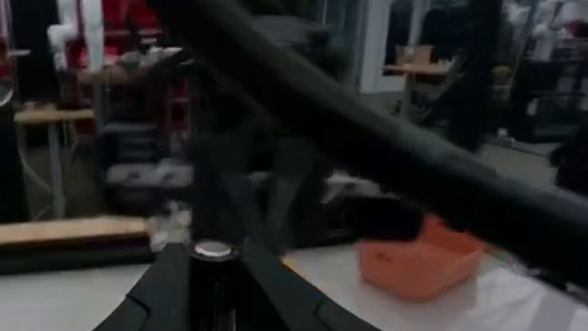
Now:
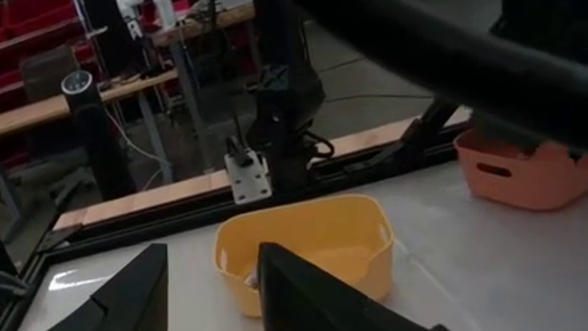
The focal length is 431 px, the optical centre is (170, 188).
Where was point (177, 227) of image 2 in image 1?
[90, 263]
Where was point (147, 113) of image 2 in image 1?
[54, 144]
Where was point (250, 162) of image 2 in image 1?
[169, 212]
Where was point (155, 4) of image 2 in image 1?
[87, 43]
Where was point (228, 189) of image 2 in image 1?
[144, 234]
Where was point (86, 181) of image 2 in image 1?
out of view
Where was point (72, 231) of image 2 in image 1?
out of view
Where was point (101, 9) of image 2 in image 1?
[27, 33]
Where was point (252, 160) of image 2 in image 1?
[171, 210]
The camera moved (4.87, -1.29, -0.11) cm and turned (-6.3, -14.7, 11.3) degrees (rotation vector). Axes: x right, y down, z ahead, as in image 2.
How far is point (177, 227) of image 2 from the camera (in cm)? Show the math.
Match in image 1: (90, 263)
Lens distortion: small
Without the rotation = (90, 263) rotated by (6.3, 14.7, -11.3) degrees = (212, 217)
Disparity in x = 212 - 177 = 35 px
Pixels from centre = 212 - 170 = 42 px
Depth = (focal length * move right - pixels from centre * move ahead) / disparity = (431 * 4.87 - 42 * (-0.11)) / 35 = (2098.97 - (-4.62)) / 35 = 2103.59 / 35 = 60.1 cm
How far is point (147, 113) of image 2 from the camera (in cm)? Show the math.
Match in image 1: (54, 144)
Lens distortion: small
Without the rotation = (54, 144) rotated by (6.3, 14.7, -11.3) degrees = (155, 110)
Disparity in x = 155 - 147 = 8 px, too small to triangulate
Depth ≈ 306.5 cm
